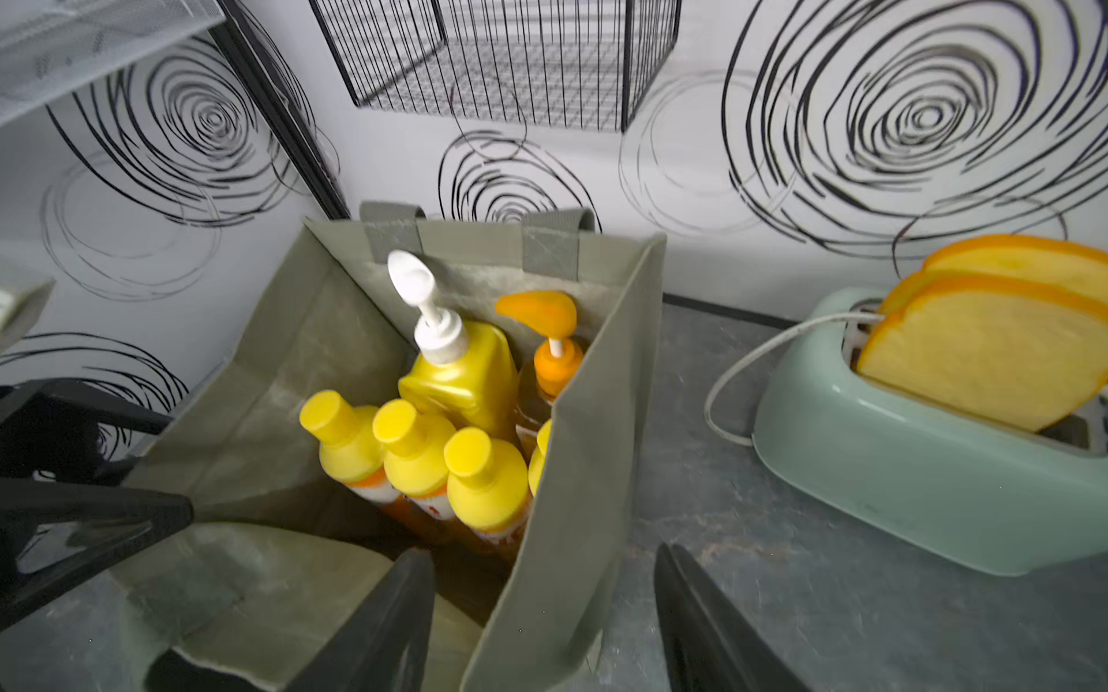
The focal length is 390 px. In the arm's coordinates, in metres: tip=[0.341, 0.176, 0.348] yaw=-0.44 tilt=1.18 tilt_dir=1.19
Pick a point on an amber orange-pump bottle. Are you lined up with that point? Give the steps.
Amber orange-pump bottle: pixel (554, 365)
Going straight down, the gripper lands at: (597, 666)
Error right in the image ≈ -0.007 m
Error up in the image ≈ 0.138 m
Image right, in the arm's axes = (cos(yaw), sin(yaw)) = (cos(-0.44), sin(-0.44)) = (0.905, -0.426)
Image up, in the arm's axes = (-sin(yaw), cos(yaw)) = (0.426, 0.905)
Move = error right * image right + error up * image up = -0.007 * (0.905, -0.426) + 0.138 * (0.426, 0.905) = (0.052, 0.128) m
Goal = tip + move = (0.341, 0.176) + (0.052, 0.128) = (0.393, 0.304) m
Distance to move = sqrt(0.052^2 + 0.128^2) = 0.138 m
Lined up (within 0.02 m)? 0.138 >= 0.02, so no
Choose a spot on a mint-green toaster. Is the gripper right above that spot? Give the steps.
Mint-green toaster: pixel (899, 467)
Going straight down, the gripper lands at: (597, 666)
Error right in the image ≈ 0.245 m
Error up in the image ≈ 0.106 m
Image right, in the arm's axes = (cos(yaw), sin(yaw)) = (cos(-0.44), sin(-0.44)) = (0.905, -0.426)
Image up, in the arm's axes = (-sin(yaw), cos(yaw)) = (0.426, 0.905)
Move = error right * image right + error up * image up = 0.245 * (0.905, -0.426) + 0.106 * (0.426, 0.905) = (0.267, -0.008) m
Goal = tip + move = (0.341, 0.176) + (0.267, -0.008) = (0.608, 0.168) m
Distance to move = sqrt(0.267^2 + (-0.008)^2) = 0.267 m
Lined up (within 0.02 m)? 0.267 >= 0.02, so no
